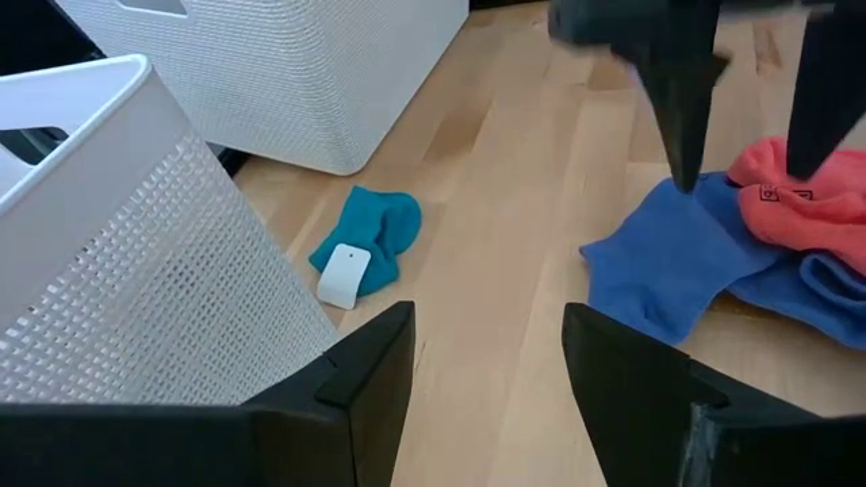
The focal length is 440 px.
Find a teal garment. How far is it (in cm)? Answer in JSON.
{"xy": [380, 217], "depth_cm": 34.5}
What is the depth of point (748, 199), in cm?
26.5
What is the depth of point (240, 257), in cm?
20.6
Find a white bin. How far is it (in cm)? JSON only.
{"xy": [160, 311], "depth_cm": 17.0}
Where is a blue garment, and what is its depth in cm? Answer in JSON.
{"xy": [681, 254], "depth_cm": 26.2}
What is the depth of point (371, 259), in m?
0.343
